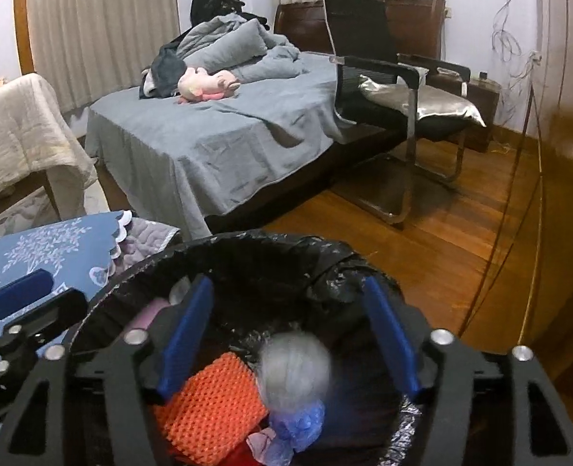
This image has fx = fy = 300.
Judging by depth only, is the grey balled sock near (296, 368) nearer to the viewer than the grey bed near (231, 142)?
Yes.

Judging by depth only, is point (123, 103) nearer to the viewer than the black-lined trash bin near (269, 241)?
No.

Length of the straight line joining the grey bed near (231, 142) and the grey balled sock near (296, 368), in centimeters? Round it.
Roughly 77 cm.

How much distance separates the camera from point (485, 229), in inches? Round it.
Roughly 42 in.

